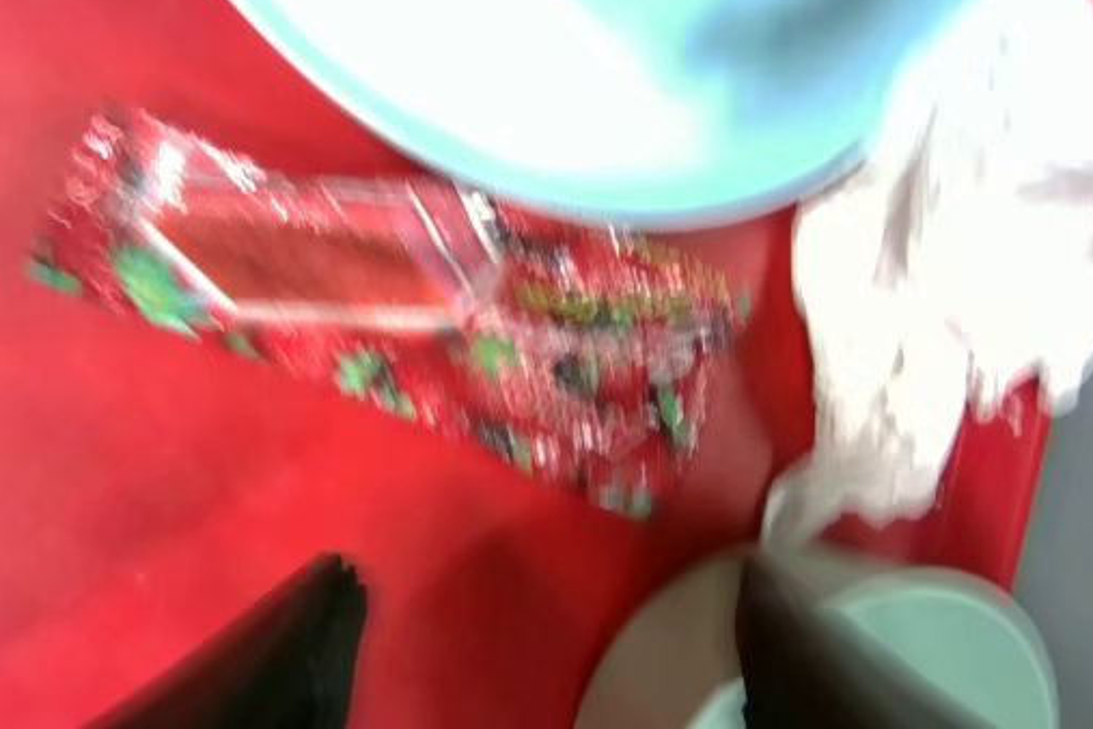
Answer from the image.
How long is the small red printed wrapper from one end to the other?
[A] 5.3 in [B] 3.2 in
A
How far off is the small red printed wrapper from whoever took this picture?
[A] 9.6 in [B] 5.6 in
B
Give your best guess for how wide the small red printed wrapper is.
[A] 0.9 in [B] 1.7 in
B
